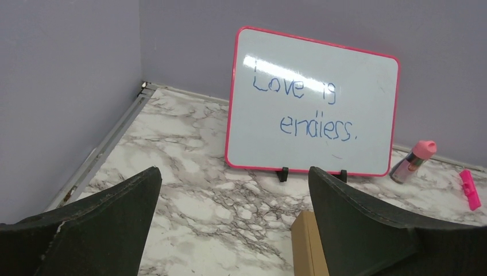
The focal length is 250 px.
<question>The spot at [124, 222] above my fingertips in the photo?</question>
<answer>No.</answer>
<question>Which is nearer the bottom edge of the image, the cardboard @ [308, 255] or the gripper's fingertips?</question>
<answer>The cardboard @ [308, 255].</answer>
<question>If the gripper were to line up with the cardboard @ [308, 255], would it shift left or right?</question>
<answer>right</answer>
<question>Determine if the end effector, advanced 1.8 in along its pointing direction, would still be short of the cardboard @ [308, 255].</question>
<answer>No.</answer>
